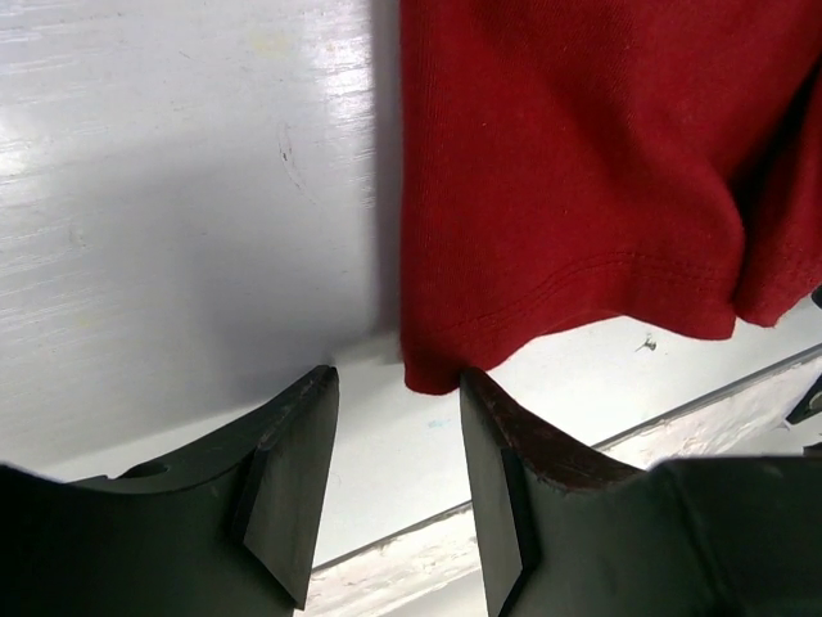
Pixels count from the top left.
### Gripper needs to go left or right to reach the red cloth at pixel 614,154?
right

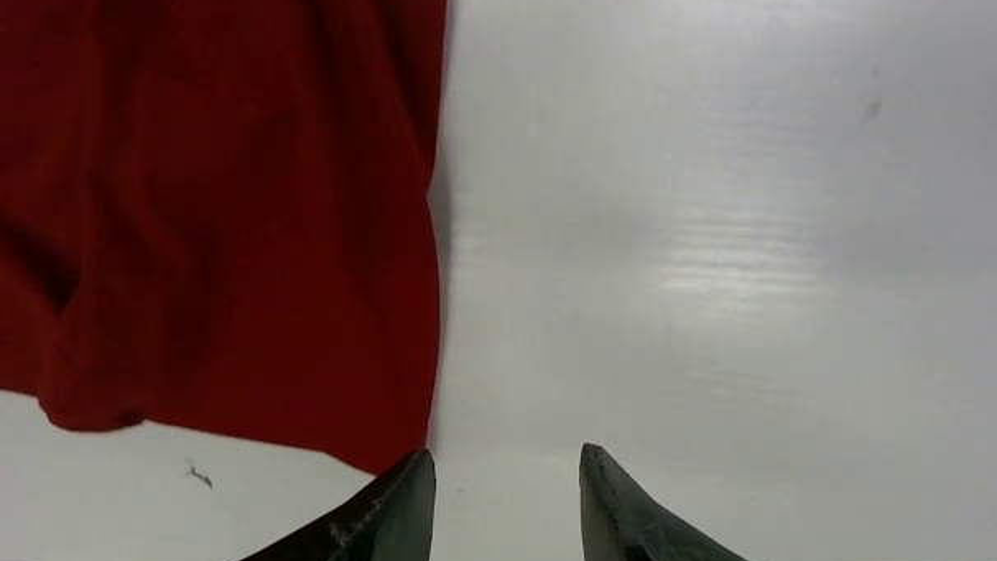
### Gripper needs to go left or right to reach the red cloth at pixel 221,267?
left

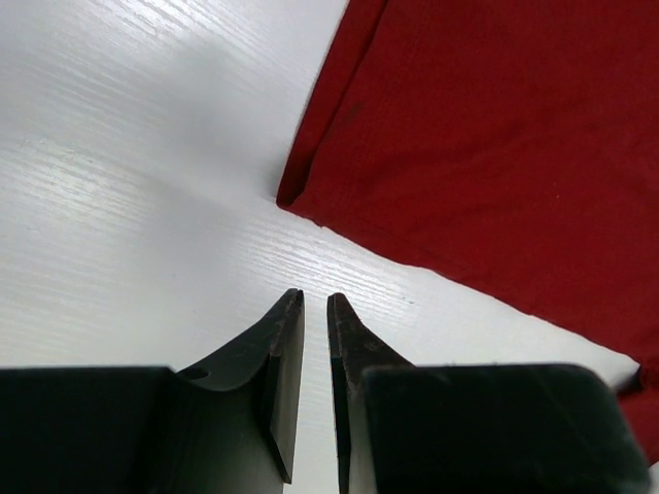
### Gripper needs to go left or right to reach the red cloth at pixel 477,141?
right

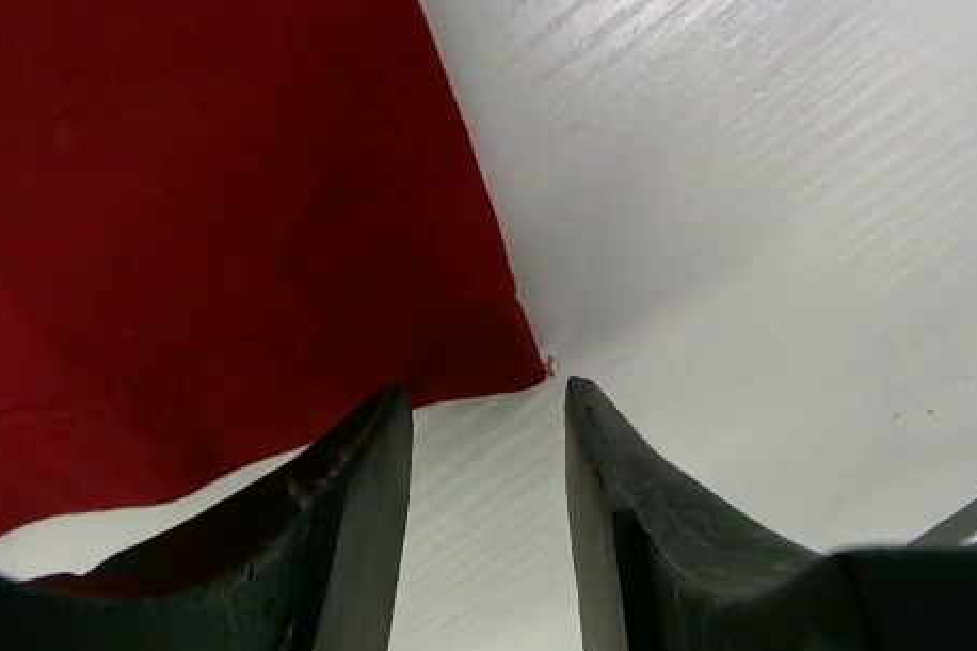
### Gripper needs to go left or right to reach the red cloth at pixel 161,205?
left

